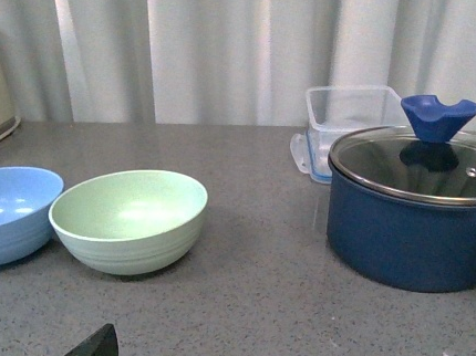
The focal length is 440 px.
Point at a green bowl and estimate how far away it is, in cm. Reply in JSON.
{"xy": [123, 221], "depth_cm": 43.7}
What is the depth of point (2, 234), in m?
0.356
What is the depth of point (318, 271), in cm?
39.3
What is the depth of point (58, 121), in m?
0.807
